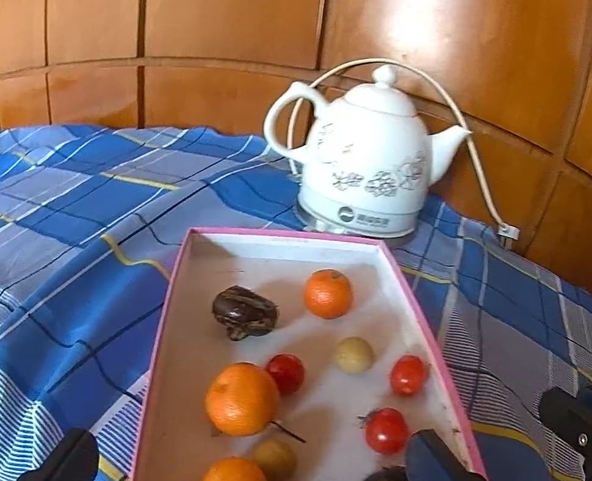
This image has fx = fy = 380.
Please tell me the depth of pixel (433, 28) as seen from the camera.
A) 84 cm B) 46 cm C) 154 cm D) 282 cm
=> B
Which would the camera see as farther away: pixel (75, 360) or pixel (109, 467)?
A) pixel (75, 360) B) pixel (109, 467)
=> A
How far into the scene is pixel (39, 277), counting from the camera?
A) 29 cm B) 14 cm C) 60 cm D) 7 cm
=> A
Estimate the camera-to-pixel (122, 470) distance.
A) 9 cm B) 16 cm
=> B
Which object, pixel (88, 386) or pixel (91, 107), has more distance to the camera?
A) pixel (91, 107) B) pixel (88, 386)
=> A
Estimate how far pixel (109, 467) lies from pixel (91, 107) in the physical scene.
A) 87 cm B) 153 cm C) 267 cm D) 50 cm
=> A
